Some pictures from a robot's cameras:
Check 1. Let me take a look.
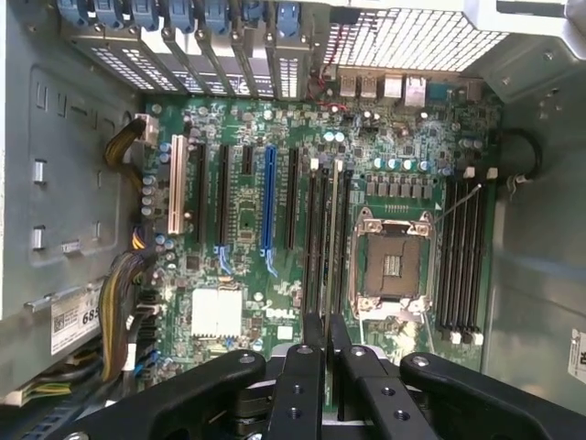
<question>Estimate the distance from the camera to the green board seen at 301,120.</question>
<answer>Roughly 32.0 centimetres</answer>
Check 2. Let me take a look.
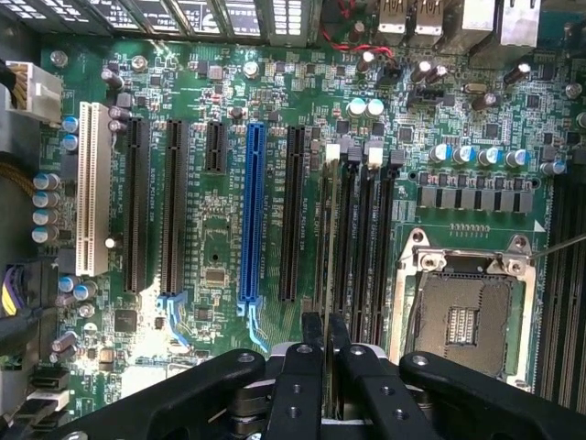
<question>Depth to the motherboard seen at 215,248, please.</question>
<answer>Roughly 19.0 centimetres</answer>
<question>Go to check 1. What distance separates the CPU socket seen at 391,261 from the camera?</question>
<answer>Roughly 32.7 centimetres</answer>
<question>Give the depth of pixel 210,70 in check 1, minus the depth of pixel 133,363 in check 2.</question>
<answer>6.7 centimetres</answer>
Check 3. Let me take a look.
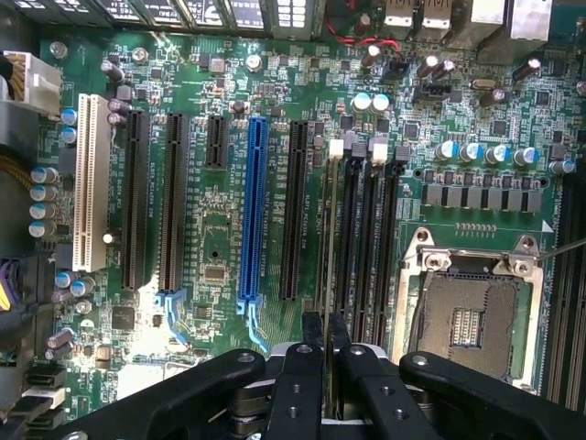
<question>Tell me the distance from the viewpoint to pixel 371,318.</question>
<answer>Roughly 18.7 centimetres</answer>
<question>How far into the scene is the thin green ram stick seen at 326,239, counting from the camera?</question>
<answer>Roughly 18.4 centimetres</answer>
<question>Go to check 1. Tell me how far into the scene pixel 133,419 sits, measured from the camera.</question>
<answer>Roughly 7.5 centimetres</answer>
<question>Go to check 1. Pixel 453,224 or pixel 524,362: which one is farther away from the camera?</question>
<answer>Pixel 453,224</answer>
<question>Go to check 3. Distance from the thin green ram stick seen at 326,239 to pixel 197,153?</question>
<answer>Roughly 7.9 centimetres</answer>
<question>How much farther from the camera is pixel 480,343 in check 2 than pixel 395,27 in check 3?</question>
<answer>2.6 centimetres</answer>
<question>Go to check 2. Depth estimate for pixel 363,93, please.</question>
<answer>Roughly 18.6 centimetres</answer>
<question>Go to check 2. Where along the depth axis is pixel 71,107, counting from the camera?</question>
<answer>Roughly 18.4 centimetres</answer>
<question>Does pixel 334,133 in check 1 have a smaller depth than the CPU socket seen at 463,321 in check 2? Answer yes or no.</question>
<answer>No</answer>
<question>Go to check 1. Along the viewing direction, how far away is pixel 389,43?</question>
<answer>Roughly 24.1 centimetres</answer>
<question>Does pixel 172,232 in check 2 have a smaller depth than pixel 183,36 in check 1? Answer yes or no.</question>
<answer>Yes</answer>
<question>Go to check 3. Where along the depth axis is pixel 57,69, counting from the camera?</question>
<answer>Roughly 17.6 centimetres</answer>
